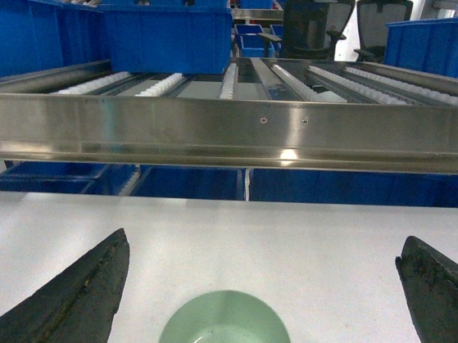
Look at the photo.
Prompt: relative position of the small pale mint-green bowl wrt fingertips in gripper coords
Give it in mm. Digits only. Count right and up and forward as positive.
Response: (-23, -254, +140)

